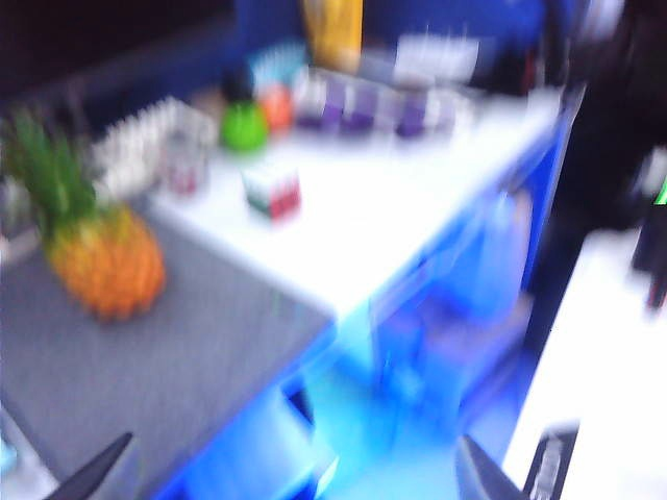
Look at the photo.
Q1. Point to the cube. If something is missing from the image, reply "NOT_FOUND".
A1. (273, 193)

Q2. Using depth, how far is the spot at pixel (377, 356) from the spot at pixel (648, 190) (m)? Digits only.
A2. 0.788

